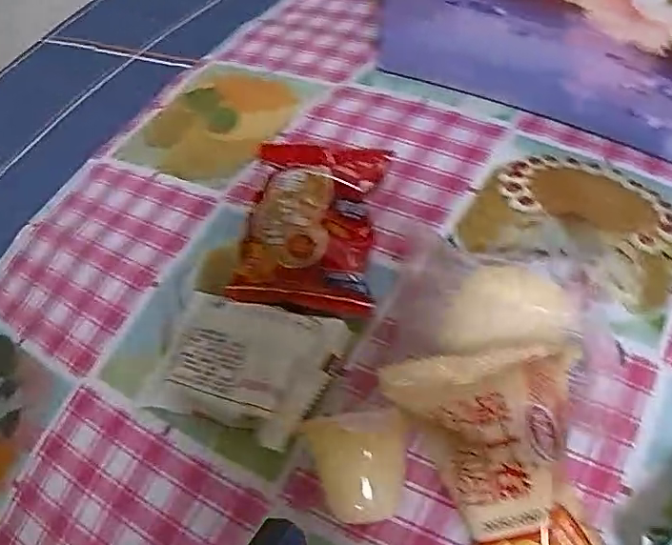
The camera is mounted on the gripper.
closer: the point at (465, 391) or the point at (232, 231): point at (465, 391)
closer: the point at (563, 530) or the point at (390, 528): point at (563, 530)
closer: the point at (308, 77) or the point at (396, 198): point at (396, 198)
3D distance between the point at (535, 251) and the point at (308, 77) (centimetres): 22
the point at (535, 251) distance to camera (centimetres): 28
